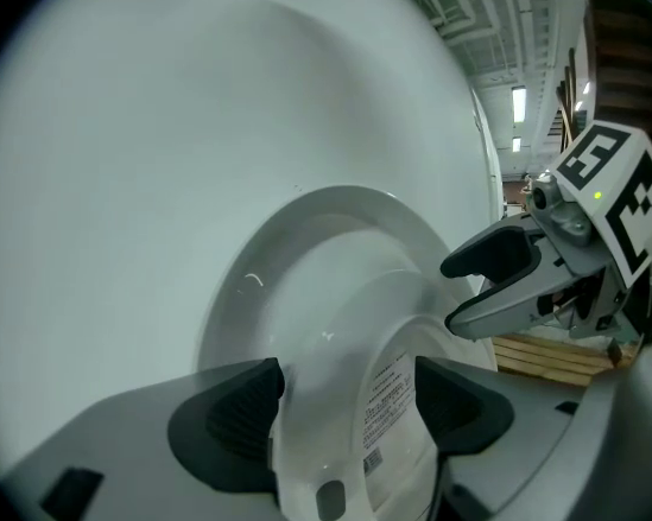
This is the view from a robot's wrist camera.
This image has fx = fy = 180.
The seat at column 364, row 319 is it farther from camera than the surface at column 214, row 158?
yep
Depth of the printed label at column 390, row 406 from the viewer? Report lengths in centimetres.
About 17.2cm from the camera.
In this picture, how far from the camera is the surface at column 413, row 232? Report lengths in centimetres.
20.0cm, roughly.
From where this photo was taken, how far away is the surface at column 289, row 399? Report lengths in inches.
I'd say 4.2in.
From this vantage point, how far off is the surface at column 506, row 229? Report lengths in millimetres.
Maybe 115mm.
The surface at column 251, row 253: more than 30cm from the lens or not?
nope
